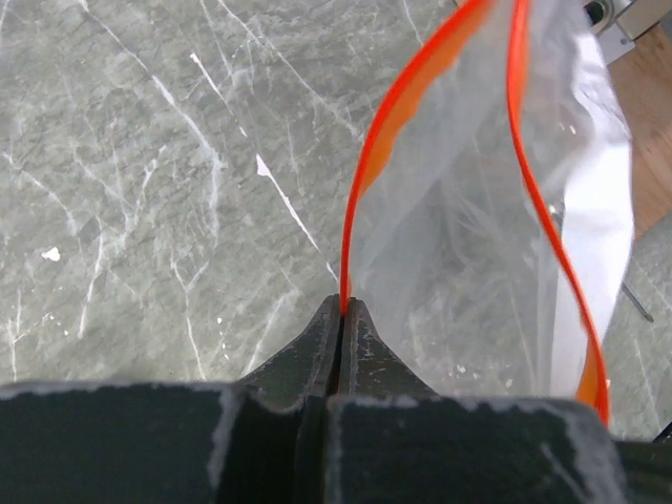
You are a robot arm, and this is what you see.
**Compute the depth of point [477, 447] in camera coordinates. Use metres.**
approximately 0.031m

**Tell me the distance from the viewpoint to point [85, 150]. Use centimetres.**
approximately 38.4cm

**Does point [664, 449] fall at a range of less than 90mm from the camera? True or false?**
false

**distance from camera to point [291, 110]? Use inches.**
approximately 16.7in

